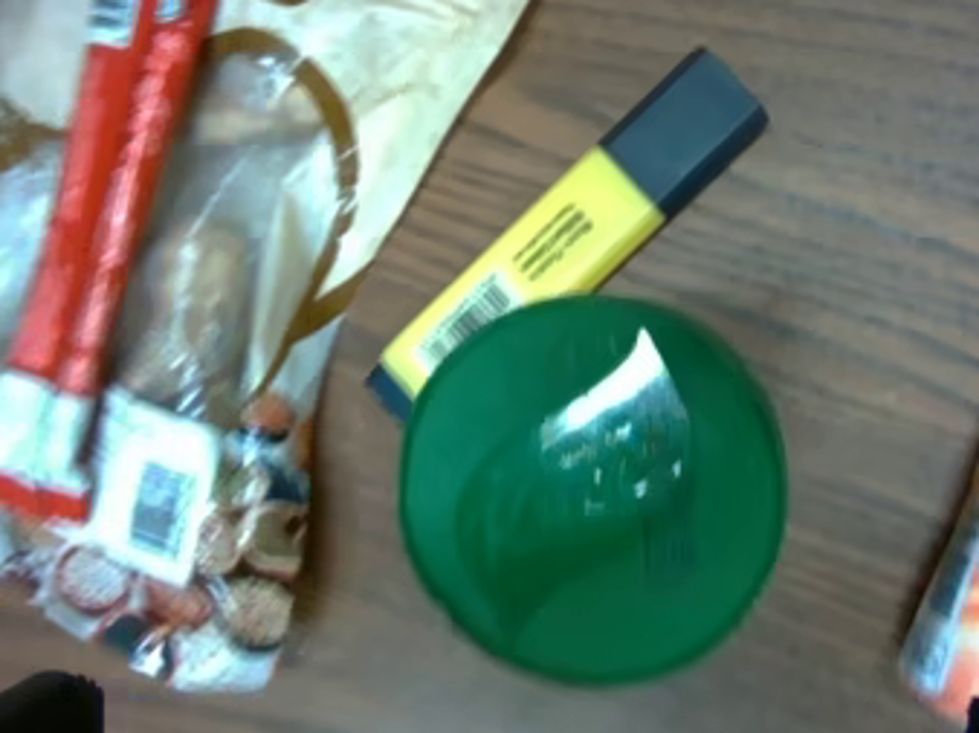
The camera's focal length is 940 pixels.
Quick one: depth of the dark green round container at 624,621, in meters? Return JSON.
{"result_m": 0.154}
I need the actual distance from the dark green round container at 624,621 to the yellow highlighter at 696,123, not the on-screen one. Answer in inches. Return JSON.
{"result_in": 4.7}
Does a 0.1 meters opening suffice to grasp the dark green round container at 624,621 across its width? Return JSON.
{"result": true}
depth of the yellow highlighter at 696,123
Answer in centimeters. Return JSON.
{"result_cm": 21.6}
